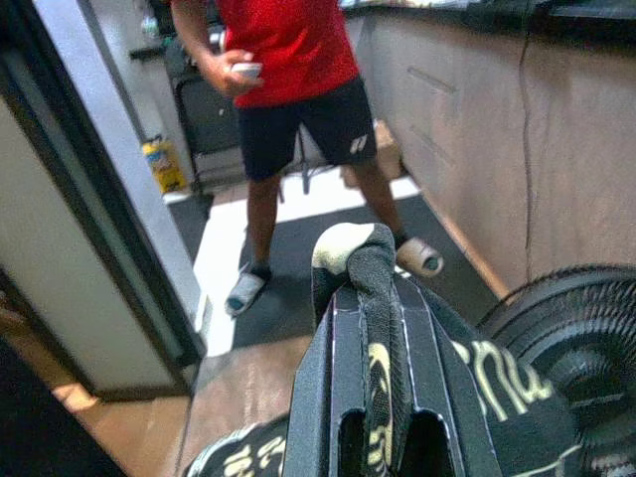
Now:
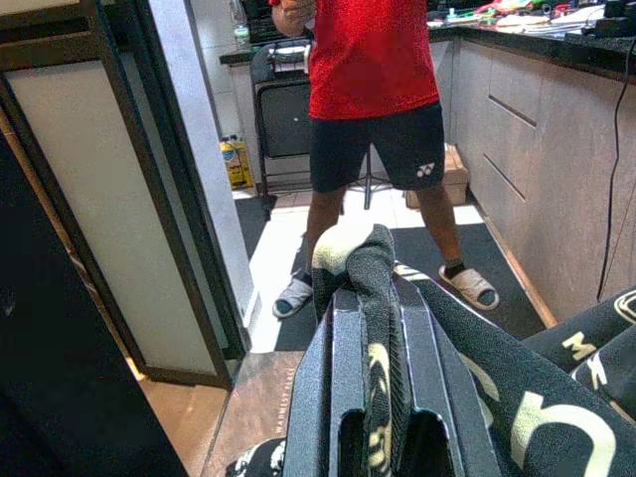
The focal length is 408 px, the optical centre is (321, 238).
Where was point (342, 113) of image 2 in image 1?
[265, 99]
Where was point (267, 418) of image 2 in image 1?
[234, 419]
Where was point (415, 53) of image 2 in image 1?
[333, 32]
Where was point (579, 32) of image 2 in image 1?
[479, 1]
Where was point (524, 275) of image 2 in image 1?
[462, 238]
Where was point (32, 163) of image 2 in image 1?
out of view
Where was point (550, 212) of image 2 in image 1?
[477, 174]
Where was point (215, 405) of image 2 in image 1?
[177, 416]
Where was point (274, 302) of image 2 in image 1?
[225, 301]
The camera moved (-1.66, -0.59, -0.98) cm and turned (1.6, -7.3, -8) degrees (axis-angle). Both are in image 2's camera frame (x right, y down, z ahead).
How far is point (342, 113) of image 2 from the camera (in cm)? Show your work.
Match in image 1: (265, 99)
Lens distortion: small
Without the rotation = (265, 99) rotated by (-1.6, 7.3, 8) degrees = (336, 110)
Shift in x = 336 - 342 = -6 px, too small to triangulate
Estimated depth: about 108.9 cm
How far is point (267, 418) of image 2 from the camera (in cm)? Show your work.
Match in image 1: (234, 419)
Lens distortion: small
Without the rotation = (234, 419) rotated by (-1.6, 7.3, 8) degrees = (262, 418)
Shift in x = 262 - 267 = -5 px, too small to triangulate
Estimated depth: about 102.3 cm
